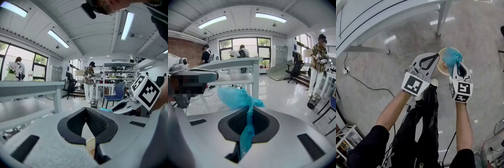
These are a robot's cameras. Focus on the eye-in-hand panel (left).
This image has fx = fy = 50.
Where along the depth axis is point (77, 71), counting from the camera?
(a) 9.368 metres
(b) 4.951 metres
b
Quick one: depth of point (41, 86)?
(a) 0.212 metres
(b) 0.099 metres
a
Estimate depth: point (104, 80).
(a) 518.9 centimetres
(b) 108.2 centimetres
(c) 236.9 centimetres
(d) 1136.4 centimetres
c
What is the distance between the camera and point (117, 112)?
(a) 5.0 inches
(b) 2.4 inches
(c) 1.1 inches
a
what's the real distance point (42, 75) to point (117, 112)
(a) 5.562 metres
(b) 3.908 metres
b
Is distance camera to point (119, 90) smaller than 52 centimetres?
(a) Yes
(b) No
b
